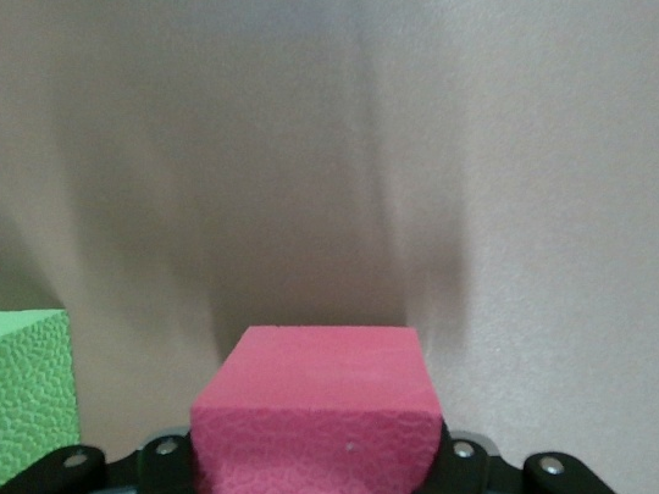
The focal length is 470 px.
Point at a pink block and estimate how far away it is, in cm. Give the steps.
Location: (317, 422)
Endpoints: (192, 428), (441, 428)
Apparent size = 441 - 192 = 249 px
Real size ≈ 6.0 cm
Depth = focal length × real size / apparent size = 470 × 6.0 / 249 = 11.3 cm
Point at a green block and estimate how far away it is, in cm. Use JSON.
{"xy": [18, 377], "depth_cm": 16.2}
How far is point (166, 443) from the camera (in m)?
0.115
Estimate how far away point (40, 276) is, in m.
0.182
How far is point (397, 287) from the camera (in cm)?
17.2
